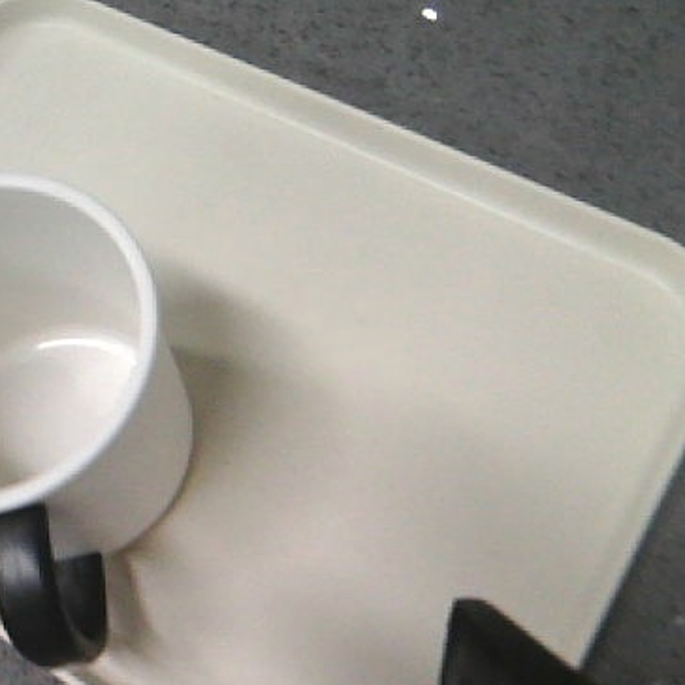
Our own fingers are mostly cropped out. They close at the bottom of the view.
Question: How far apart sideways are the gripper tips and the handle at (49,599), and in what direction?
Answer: 38 millimetres left

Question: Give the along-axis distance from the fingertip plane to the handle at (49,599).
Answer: 97 millimetres

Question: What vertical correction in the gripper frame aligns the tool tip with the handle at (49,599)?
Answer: 46 millimetres down

